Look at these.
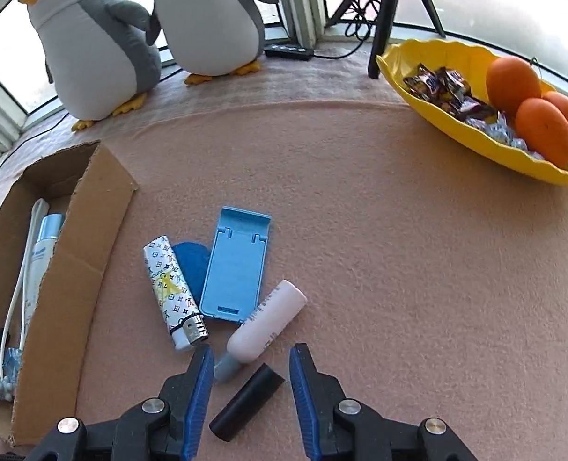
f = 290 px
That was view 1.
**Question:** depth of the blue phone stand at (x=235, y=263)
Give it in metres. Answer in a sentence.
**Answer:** Along the camera's viewing axis, the blue phone stand at (x=235, y=263) is 0.187 meters out.

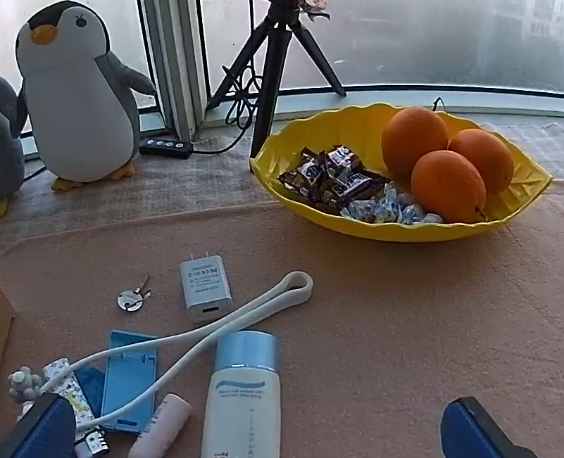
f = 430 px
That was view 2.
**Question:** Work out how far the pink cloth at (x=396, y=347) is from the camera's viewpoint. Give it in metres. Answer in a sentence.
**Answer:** The pink cloth at (x=396, y=347) has a depth from the camera of 0.306 meters.

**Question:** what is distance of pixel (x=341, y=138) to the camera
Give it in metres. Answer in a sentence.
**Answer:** Measured from the camera, pixel (x=341, y=138) is 0.478 meters away.

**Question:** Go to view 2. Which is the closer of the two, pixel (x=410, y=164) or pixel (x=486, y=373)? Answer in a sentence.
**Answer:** Of pixel (x=410, y=164) and pixel (x=486, y=373), nearest the camera position is pixel (x=486, y=373).

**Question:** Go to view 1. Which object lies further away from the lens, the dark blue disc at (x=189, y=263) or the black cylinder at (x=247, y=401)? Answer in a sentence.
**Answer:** Between the dark blue disc at (x=189, y=263) and the black cylinder at (x=247, y=401), the greater distance from the camera belongs to the dark blue disc.

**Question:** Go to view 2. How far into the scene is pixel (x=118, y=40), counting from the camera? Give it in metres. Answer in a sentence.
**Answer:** Pixel (x=118, y=40) lies at roughly 0.485 meters from the camera.

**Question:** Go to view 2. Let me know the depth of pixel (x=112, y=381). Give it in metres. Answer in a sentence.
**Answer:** The camera's distance to pixel (x=112, y=381) comes out to 0.269 meters.

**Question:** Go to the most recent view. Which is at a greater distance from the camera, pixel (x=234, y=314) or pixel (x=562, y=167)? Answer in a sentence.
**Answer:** Given pixel (x=234, y=314) and pixel (x=562, y=167), the farther one from the lens is pixel (x=562, y=167).

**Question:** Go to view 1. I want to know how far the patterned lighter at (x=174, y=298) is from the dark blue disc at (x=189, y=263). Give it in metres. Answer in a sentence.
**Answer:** Measured point to point, the patterned lighter at (x=174, y=298) and the dark blue disc at (x=189, y=263) are 0.030 meters apart.

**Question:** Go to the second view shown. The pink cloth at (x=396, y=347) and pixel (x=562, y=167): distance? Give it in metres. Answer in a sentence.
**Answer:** The real-world distance between the pink cloth at (x=396, y=347) and pixel (x=562, y=167) is approximately 0.403 meters.

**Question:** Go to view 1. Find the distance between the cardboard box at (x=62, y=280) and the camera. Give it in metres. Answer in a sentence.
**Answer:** The cardboard box at (x=62, y=280) sits 0.157 meters from the camera.

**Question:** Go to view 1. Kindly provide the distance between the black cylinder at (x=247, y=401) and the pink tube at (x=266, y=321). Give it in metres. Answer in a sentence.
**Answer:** The estimated distance from the pink tube at (x=266, y=321) to the black cylinder at (x=247, y=401) is 0.047 meters.

